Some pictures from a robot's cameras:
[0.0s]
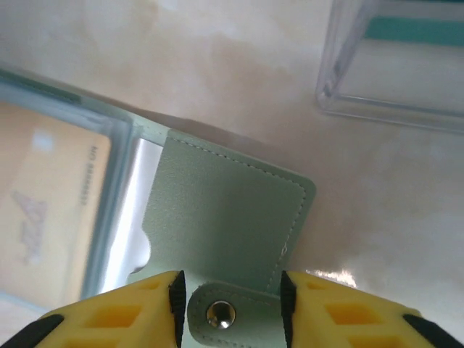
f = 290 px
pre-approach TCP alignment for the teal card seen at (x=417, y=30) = right: 6 cm, up: 8 cm
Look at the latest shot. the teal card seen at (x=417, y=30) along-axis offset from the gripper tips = 3 cm
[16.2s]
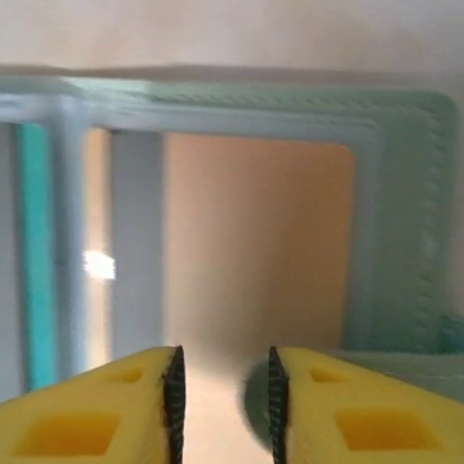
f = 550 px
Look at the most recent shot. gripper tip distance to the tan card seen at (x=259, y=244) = 3 cm
